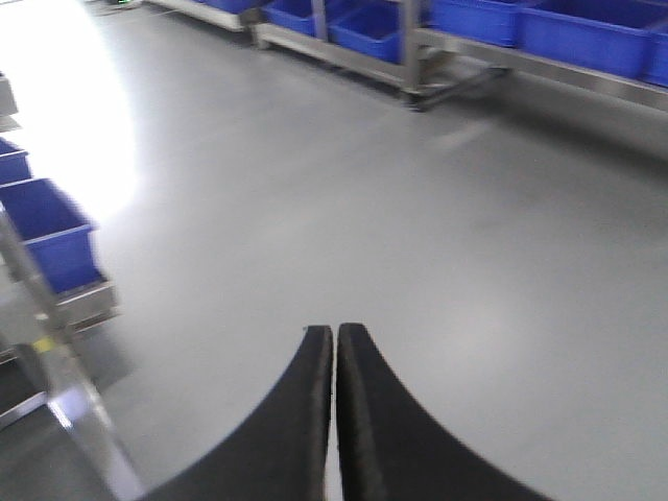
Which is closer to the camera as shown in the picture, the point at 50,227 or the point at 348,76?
the point at 50,227

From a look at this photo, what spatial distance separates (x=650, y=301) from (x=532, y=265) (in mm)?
319

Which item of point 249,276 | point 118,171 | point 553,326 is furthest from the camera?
point 118,171

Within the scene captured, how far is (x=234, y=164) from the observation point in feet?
7.243

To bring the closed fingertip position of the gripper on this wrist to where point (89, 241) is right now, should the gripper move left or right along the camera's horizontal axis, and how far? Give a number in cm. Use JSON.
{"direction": "left", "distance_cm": 59.8}

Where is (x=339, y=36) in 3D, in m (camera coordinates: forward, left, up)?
(2.772, -0.035, 1.058)

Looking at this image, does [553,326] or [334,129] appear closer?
[553,326]

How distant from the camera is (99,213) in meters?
1.971

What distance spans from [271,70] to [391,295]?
6.562 ft

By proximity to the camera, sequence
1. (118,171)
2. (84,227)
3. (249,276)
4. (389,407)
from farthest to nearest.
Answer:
(118,171) > (249,276) > (84,227) > (389,407)

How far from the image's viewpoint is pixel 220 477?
0.206 ft

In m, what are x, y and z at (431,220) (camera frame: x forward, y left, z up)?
(1.802, -0.344, 0.044)

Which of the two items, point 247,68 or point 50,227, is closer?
point 50,227

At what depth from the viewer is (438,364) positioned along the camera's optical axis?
1312 mm

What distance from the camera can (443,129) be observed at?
2340 mm

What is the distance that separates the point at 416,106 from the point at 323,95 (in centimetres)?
52.0

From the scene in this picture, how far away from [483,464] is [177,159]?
2341 millimetres

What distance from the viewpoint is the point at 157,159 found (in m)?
2.283

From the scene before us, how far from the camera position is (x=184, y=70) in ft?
10.322

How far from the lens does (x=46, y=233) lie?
1427 mm

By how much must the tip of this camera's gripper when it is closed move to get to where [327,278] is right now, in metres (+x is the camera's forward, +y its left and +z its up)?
(1.478, 0.019, -0.109)

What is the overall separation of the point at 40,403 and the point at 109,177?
3.726 feet

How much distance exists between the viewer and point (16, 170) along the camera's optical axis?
1.431 meters

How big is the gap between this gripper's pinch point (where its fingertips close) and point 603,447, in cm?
123.1

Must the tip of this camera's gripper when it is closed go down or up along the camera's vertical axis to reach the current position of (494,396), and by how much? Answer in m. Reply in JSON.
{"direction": "down", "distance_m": 0.357}

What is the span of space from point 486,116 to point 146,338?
5.848 ft

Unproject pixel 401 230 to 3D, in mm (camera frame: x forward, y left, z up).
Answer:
(1769, -234, 11)
